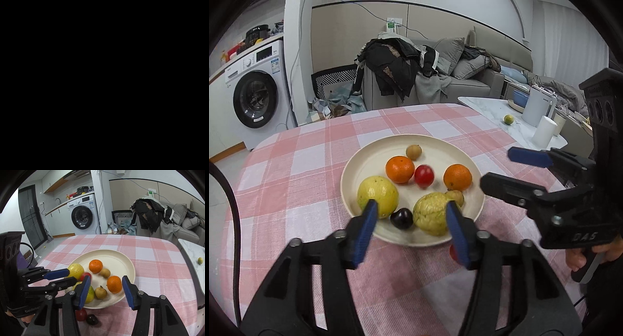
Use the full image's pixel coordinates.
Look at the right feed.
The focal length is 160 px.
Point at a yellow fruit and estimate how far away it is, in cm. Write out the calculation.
Position in the image: (379, 194)
Edges: (358, 188), (398, 204)
Apparent size = sqrt((398 - 358)^2 + (204 - 188)^2) = 43 px
Actual size ≈ 4.6 cm
Depth = focal length * actual size / apparent size = 160 * 4.6 / 43 = 17.1 cm
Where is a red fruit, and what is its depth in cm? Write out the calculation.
Position in the image: (424, 176)
Edges: (416, 168), (432, 184)
Apparent size = sqrt((432 - 416)^2 + (184 - 168)^2) = 23 px
Actual size ≈ 2.9 cm
Depth = focal length * actual size / apparent size = 160 * 2.9 / 23 = 20.2 cm
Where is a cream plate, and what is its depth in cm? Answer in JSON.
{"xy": [374, 155], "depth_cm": 25.5}
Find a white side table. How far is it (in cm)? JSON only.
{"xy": [488, 114], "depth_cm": 70.1}
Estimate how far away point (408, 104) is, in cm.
108.8
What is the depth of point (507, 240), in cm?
16.2
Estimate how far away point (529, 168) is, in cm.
27.6
